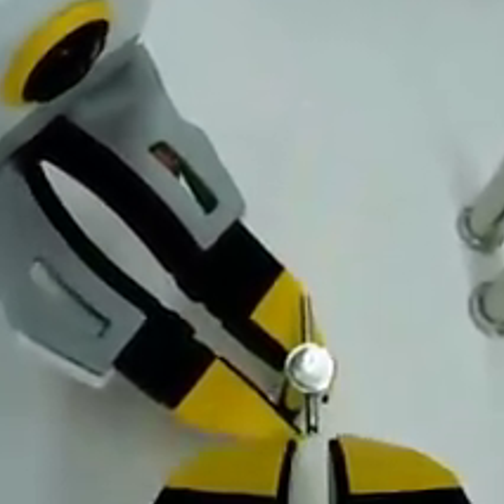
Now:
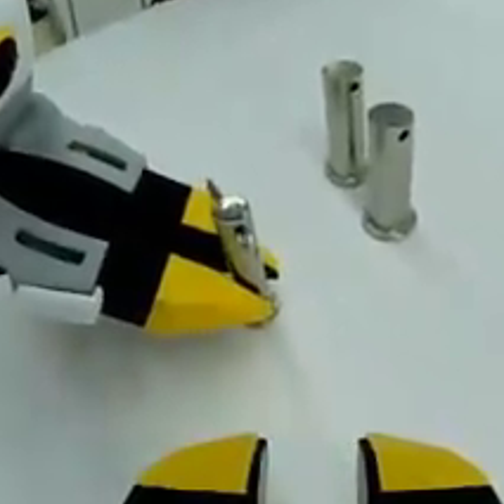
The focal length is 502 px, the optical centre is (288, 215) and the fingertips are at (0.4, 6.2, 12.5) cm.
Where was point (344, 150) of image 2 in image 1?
[493, 211]
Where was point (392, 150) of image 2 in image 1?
out of view
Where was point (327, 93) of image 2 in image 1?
out of view
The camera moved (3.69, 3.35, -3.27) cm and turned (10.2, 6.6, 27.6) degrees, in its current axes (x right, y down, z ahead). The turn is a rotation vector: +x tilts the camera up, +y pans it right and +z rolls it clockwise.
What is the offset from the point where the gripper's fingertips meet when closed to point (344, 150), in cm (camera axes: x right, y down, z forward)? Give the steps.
In image 1: (493, 211)
Lens distortion: too large to triangulate
Estimated depth ≈ 25.2 cm
Right of the camera = (x − centre x) × depth / focal length = (344 − 288) × 25.2 / 502 = 2.8 cm
Down from the camera = (y − centre y) × depth / focal length = (150 − 215) × 25.2 / 502 = -3.3 cm
Offset = (right, down, depth) − fingertips = (2.8, -3.3, 25.2) − (0.4, 6.2, 12.5) = (2.4, -9.5, 12.7) cm
Between the fingers? no
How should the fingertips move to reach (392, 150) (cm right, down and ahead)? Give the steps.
In image 1: out of view, so can't triangulate
Estimated depth ≈ 20.0 cm
Right of the camera = (x − centre x) × depth / focal length = (392 − 288) × 20.0 / 502 = 4.1 cm
Down from the camera = (y − centre y) × depth / focal length = (150 − 215) × 20.0 / 502 = -2.6 cm
Offset = (right, down, depth) − fingertips = (4.1, -2.6, 20.0) − (0.4, 6.2, 12.5) = (3.7, -8.8, 7.5) cm
Between the fingers? no
